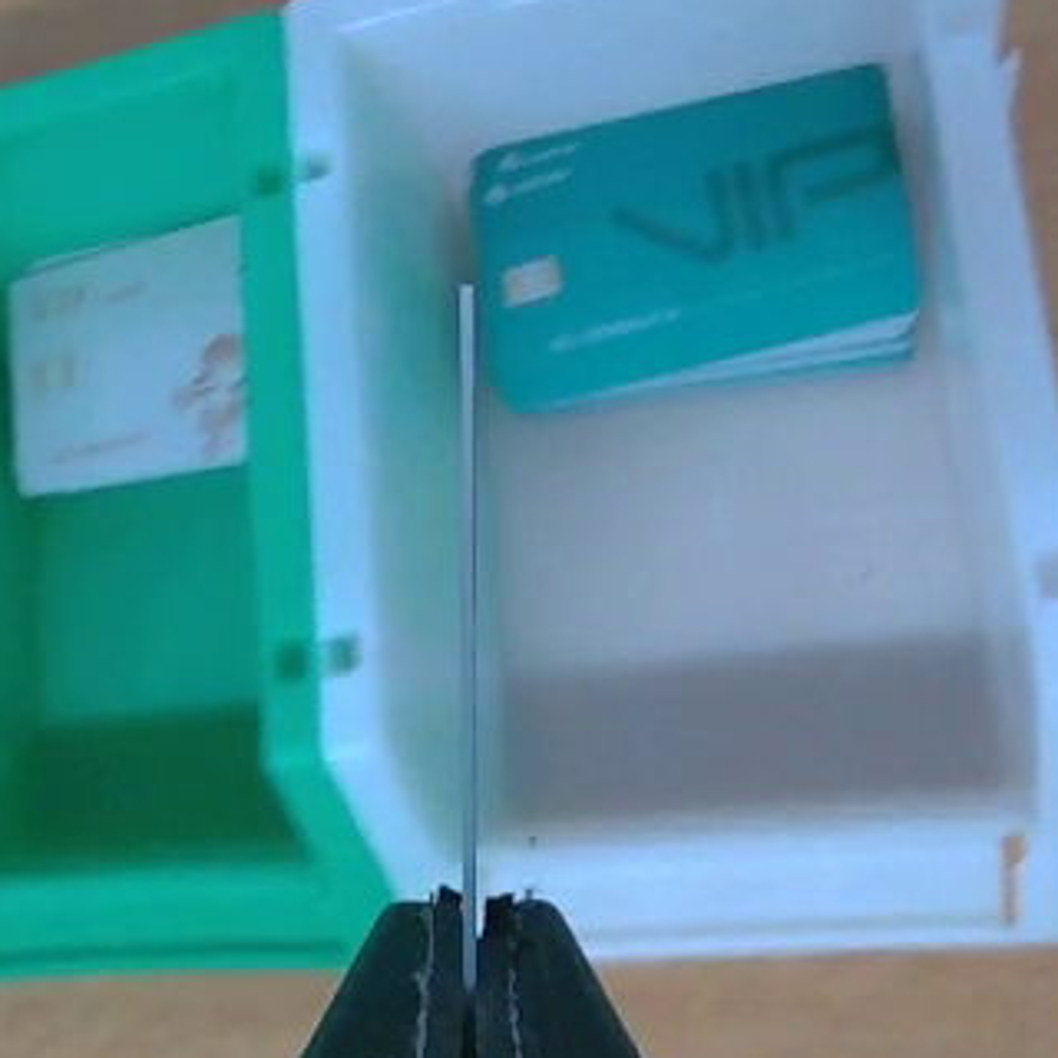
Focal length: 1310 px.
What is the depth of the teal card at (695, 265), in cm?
27.4
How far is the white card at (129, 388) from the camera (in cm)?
32.1
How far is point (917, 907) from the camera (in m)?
0.22
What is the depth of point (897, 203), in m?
0.25
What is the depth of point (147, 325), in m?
0.30
